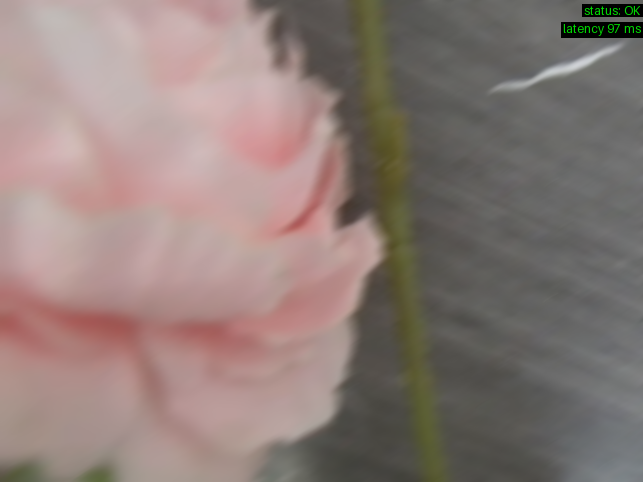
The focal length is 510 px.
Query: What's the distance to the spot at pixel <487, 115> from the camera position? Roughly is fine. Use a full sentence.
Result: The scene depth at the spot at pixel <487, 115> is 9 cm.
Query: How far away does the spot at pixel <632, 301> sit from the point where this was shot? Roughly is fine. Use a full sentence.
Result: The scene depth at the spot at pixel <632, 301> is 8 cm.
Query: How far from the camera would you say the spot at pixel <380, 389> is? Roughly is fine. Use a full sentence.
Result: The z-distance from the camera to the spot at pixel <380, 389> is 10 cm.
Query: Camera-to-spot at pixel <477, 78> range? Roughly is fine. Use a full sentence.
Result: The spot at pixel <477, 78> lies at roughly 9 cm from the camera.
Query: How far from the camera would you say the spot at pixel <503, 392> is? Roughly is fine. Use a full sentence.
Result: From the lens, the spot at pixel <503, 392> is about 9 cm away.
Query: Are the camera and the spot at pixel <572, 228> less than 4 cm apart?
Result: no
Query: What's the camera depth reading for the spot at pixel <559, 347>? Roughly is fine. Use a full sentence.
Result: The spot at pixel <559, 347> is at a depth of 9 cm.
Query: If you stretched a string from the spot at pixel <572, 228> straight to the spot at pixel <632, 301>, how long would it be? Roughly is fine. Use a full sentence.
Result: The actual distance between the spot at pixel <572, 228> and the spot at pixel <632, 301> is close to 2 cm.
